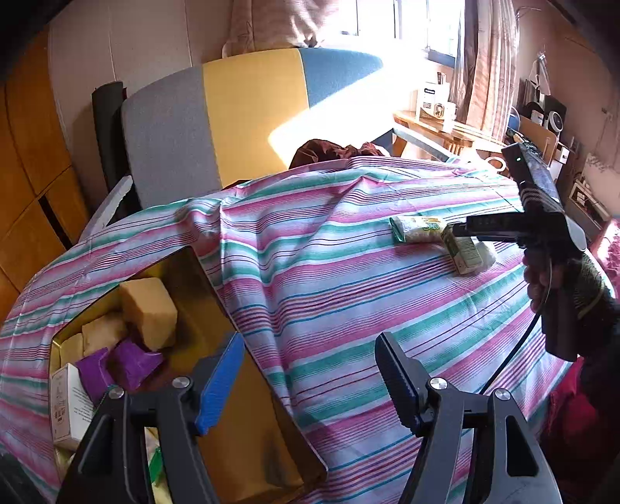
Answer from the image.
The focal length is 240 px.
(1) Can you tell how far the point at (353, 258) is from the camera?
(A) 15.1 centimeters
(B) 31.1 centimeters
Solution: B
(2) Give me the range from the camera to the point at (393, 197).
(A) 41.8 centimeters
(B) 81.8 centimeters
Solution: A
(3) depth from camera for the point at (190, 87)
(A) 133.0 centimeters
(B) 27.6 centimeters
(C) 60.6 centimeters
Solution: C
(4) What distance is the point at (302, 113) from the camera at?
(A) 108.4 centimeters
(B) 77.2 centimeters
Solution: B
(5) Distance of the point at (217, 195) from the lens?
(A) 27.5 centimeters
(B) 80.5 centimeters
(C) 47.0 centimeters
Solution: C
(6) 8 centimeters: is the point at (141, 342) farther than that from the camera?
(A) No
(B) Yes
Solution: B
(7) Say the depth of the point at (173, 152).
(A) 48.6 centimeters
(B) 72.8 centimeters
Solution: B
